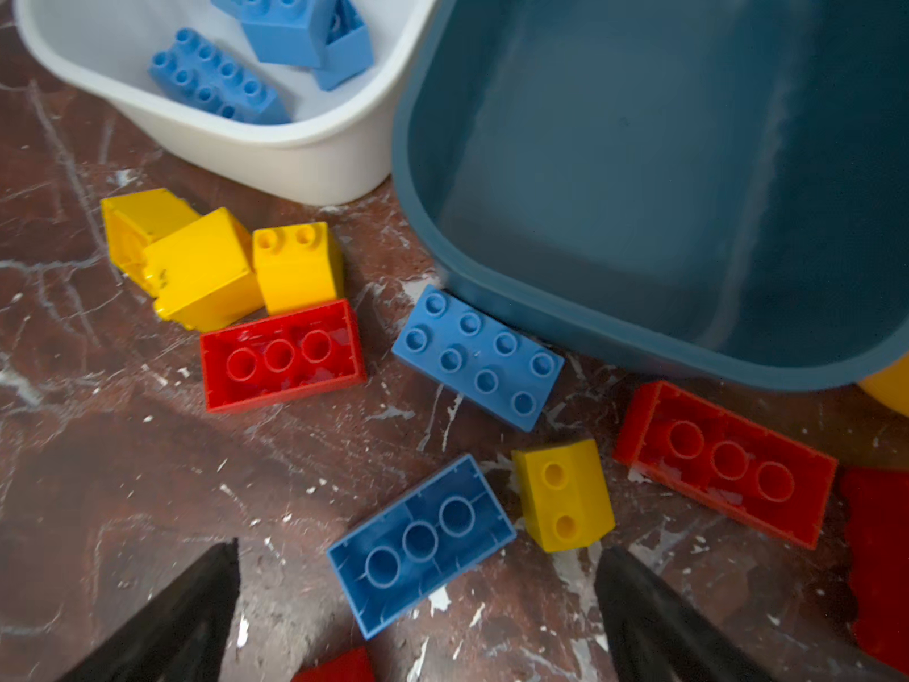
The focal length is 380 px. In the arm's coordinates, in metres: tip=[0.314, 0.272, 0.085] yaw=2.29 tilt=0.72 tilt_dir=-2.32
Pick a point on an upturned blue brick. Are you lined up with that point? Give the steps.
Upturned blue brick: at (421, 547)
Spot straight below the gripper: (428, 522)
Gap right in the image ≈ -0.002 m
Gap up in the image ≈ -0.009 m
Image right, in the arm's axes = (cos(yaw), sin(yaw)) = (cos(2.29), sin(2.29)) = (-0.659, 0.752)
Image up, in the arm's axes = (-sin(yaw), cos(yaw)) = (-0.752, -0.659)
Move = gap right · image right + gap up · image up = -0.002 · (-0.659, 0.752) + (-0.009) · (-0.752, -0.659) = (0.008, 0.004) m
Target = tip + move = (0.314, 0.272) + (0.008, 0.004) = (0.322, 0.276) m
Length of the move = √(0.008² + 0.004²) = 0.009 m
Lined up (within 0.02 m)? 0.009 < 0.02, so yes
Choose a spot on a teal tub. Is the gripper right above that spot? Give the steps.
Teal tub: at (589, 331)
Spot straight below the gripper: (428, 522)
Gap right in the image ≈ 0.049 m
Gap up in the image ≈ 0.056 m
Image right, in the arm's axes = (cos(yaw), sin(yaw)) = (cos(2.29), sin(2.29)) = (-0.659, 0.752)
Image up, in the arm's axes = (-sin(yaw), cos(yaw)) = (-0.752, -0.659)
Move = gap right · image right + gap up · image up = 0.049 · (-0.659, 0.752) + 0.056 · (-0.752, -0.659) = (-0.074, 0.000) m
Target = tip + move = (0.314, 0.272) + (-0.074, 0.000) = (0.240, 0.272) m
Length of the move = √((-0.074)² + 0.000²) = 0.074 m
Lined up (within 0.02 m)? 0.074 ≥ 0.02, so no
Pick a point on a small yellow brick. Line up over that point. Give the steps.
Small yellow brick: at (566, 495)
Spot straight below the gripper: (428, 522)
Gap right in the image ≈ 0.050 m
Gap up in the image ≈ 0.011 m
Image right, in the arm's axes = (cos(yaw), sin(yaw)) = (cos(2.29), sin(2.29)) = (-0.659, 0.752)
Image up, in the arm's axes = (-sin(yaw), cos(yaw)) = (-0.752, -0.659)
Move = gap right · image right + gap up · image up = 0.050 · (-0.659, 0.752) + 0.011 · (-0.752, -0.659) = (-0.041, 0.030) m
Target = tip + move = (0.314, 0.272) + (-0.041, 0.030) = (0.273, 0.302) m
Length of the move = √((-0.041)² + 0.030²) = 0.051 m
Lined up before moving (within 0.02 m)? 0.051 ≥ 0.02, so no
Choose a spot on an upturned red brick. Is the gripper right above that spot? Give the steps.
Upturned red brick: at (282, 353)
Spot straight below the gripper: (428, 522)
Gap right in the image ≈ -0.062 m
Gap up in the image ≈ 0.061 m
Image right, in the arm's axes = (cos(yaw), sin(yaw)) = (cos(2.29), sin(2.29)) = (-0.659, 0.752)
Image up, in the arm's axes = (-sin(yaw), cos(yaw)) = (-0.752, -0.659)
Move = gap right · image right + gap up · image up = -0.062 · (-0.659, 0.752) + 0.061 · (-0.752, -0.659) = (-0.005, -0.087) m
Target = tip + move = (0.314, 0.272) + (-0.005, -0.087) = (0.309, 0.185) m
Length of the move = √((-0.005)² + (-0.087)²) = 0.087 m
Lined up (within 0.02 m)? 0.087 ≥ 0.02, so no
